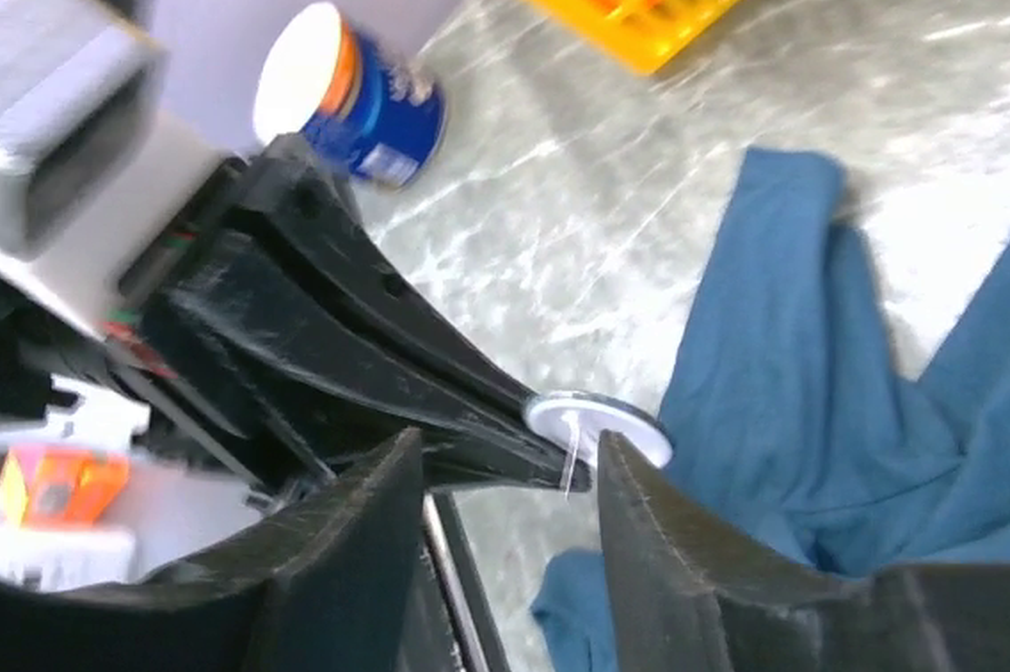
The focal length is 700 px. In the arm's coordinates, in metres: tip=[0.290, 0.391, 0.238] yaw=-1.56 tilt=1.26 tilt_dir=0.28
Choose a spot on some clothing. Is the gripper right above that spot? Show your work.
Clothing: at (852, 466)
Spot straight below the gripper: (809, 508)
Offset right in the image ~ 0.018 m
Offset up in the image ~ 0.017 m
Image right, in the arm's axes = (cos(yaw), sin(yaw)) = (cos(-1.56), sin(-1.56)) = (0.011, -1.000)
Image up, in the arm's axes = (-sin(yaw), cos(yaw)) = (1.000, 0.011)
Move = offset right * image right + offset up * image up = 0.018 * (0.011, -1.000) + 0.017 * (1.000, 0.011) = (0.017, -0.018) m
Goal = tip + move = (0.290, 0.391) + (0.017, -0.018) = (0.307, 0.373) m
Length of the move = sqrt(0.017**2 + (-0.018)**2) = 0.025 m
Lined up (within 0.02 m)? 0.025 >= 0.02, so no
